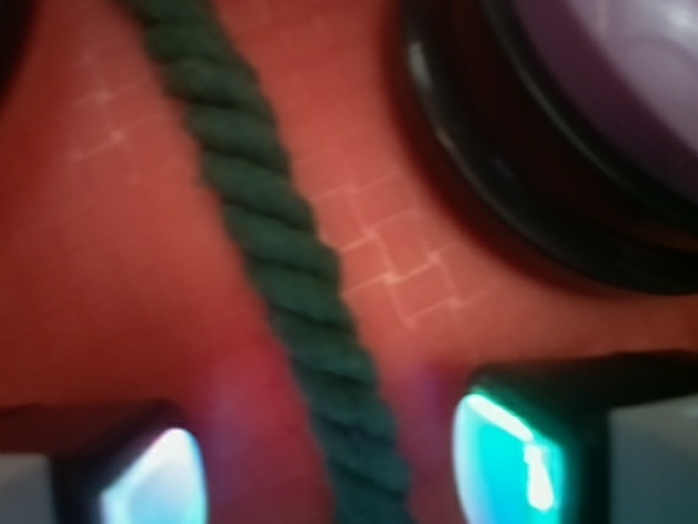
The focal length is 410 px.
What's the camera's distance to the spot at pixel column 34, row 345? Tell me briefly.
Its depth is about 6.2 cm.

How far into the scene is the spot at pixel column 183, row 298, counting from the camera? Tell me briefly.
Its depth is about 6.5 cm.

Using depth, how far is the spot at pixel column 389, row 113 from the spot at pixel column 210, row 124? Tell me briefly.
Around 3.1 cm, point to point.

What's the camera depth reading for the spot at pixel column 389, row 113? Tell me briefly.
Estimated at 7.2 cm.

At what distance from the camera does the spot at pixel column 210, row 124 appear? Tell me briefly.
The depth is 5.9 cm.

